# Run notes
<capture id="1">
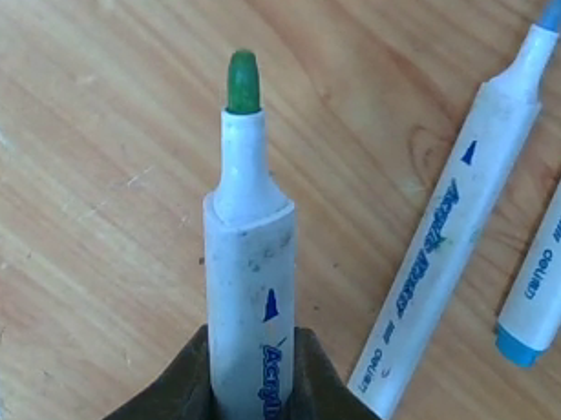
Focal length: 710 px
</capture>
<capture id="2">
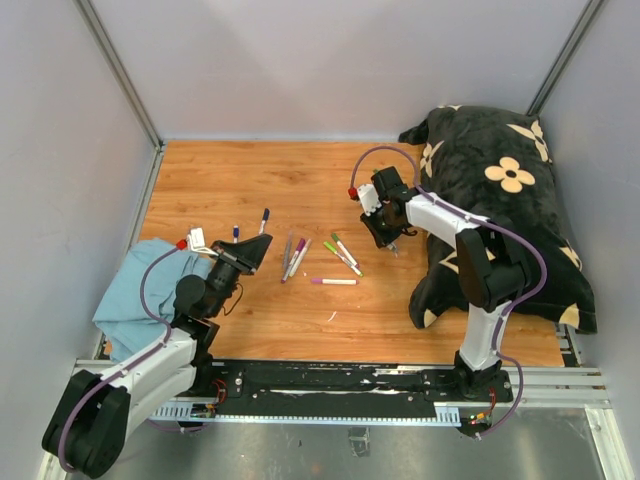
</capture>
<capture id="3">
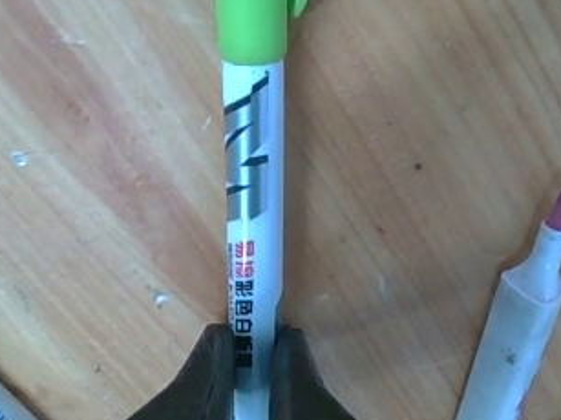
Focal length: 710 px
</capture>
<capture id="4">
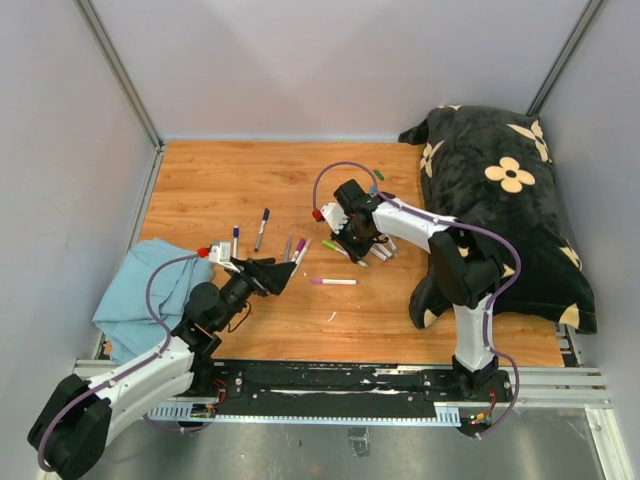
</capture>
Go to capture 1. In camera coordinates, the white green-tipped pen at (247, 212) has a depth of 9 centimetres.
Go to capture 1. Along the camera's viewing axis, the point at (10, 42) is 14 centimetres out.
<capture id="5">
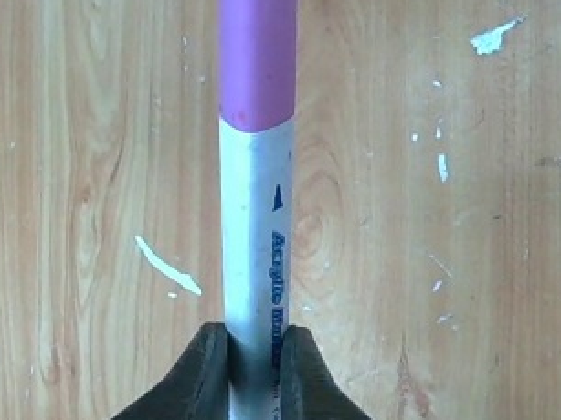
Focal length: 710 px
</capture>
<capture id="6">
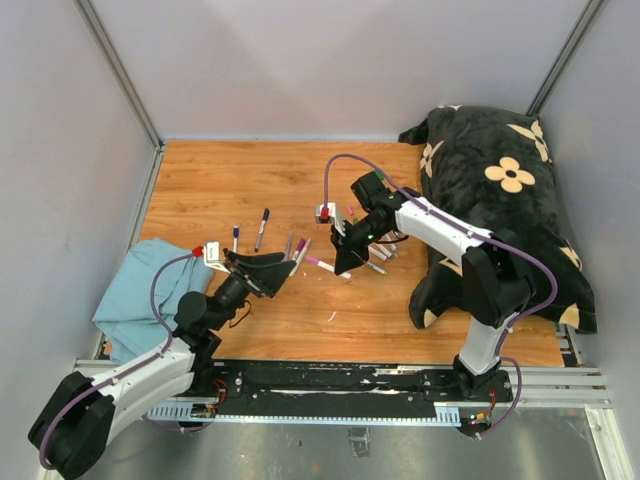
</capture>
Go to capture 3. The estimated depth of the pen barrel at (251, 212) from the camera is 12 centimetres.
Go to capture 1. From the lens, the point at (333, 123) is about 15 centimetres away.
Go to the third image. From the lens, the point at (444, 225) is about 14 centimetres away.
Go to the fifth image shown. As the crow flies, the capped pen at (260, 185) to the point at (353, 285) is 13 centimetres.
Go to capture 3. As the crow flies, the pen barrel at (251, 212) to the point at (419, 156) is 3 centimetres.
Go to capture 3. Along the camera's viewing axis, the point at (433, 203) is 13 centimetres out.
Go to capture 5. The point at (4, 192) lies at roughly 29 centimetres from the camera.
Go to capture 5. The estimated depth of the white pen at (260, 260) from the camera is 13 centimetres.
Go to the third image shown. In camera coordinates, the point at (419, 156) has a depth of 13 centimetres.
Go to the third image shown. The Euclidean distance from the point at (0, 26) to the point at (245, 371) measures 8 centimetres.
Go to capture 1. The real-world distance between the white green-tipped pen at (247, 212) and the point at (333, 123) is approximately 6 centimetres.
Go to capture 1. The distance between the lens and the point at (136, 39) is 14 centimetres.
